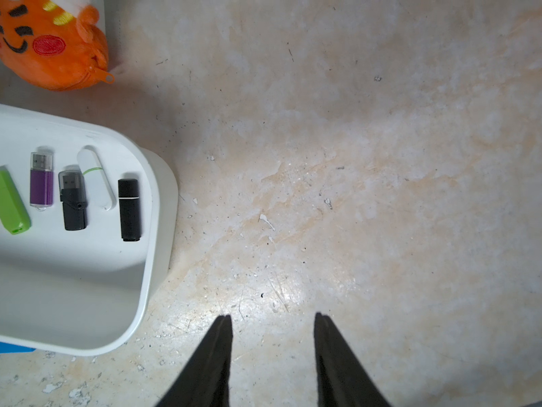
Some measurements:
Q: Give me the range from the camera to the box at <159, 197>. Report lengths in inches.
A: ~6.4 in
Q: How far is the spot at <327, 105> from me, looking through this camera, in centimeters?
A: ~22.2 cm
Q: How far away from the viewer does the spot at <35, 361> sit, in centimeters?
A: ~24.2 cm
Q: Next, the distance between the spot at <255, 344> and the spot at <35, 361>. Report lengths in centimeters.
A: ~24.5 cm
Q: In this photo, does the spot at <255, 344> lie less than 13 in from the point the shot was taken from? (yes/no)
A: yes
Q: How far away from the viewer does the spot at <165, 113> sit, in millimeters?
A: ~219 mm
